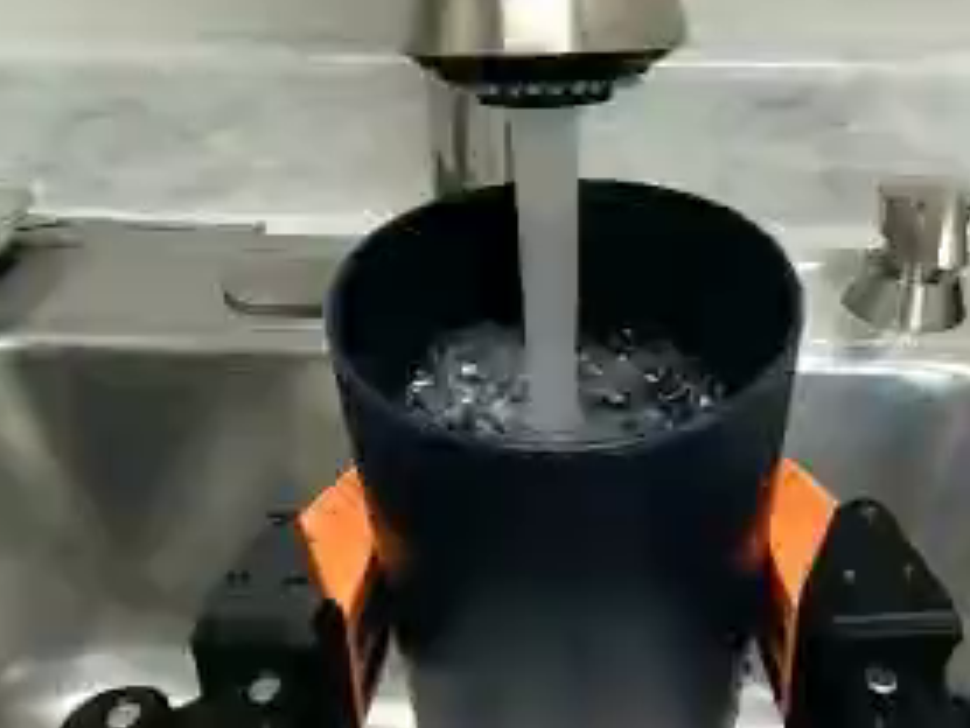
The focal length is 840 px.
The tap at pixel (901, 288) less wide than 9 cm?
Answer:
Yes.
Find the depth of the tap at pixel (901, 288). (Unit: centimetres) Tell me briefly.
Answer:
I'd say 37.7 cm.
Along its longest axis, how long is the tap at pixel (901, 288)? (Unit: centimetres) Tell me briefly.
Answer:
Maybe 6.8 cm.
